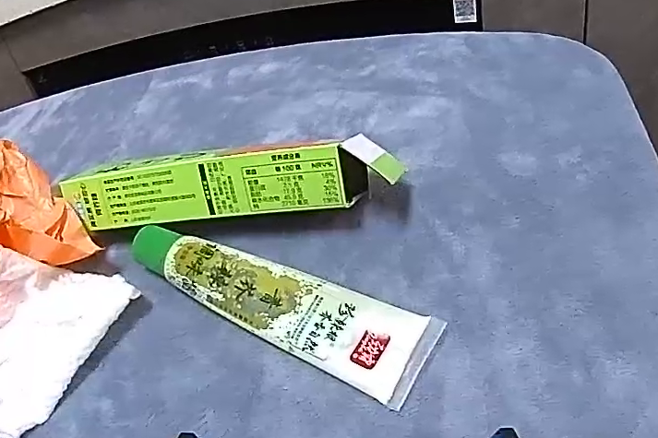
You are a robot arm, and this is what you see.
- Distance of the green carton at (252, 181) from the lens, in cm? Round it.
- About 23 centimeters
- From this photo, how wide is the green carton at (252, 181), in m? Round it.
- About 0.03 meters
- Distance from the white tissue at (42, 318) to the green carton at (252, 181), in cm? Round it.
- About 11 centimeters
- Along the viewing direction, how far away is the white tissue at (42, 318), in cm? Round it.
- About 23 centimeters
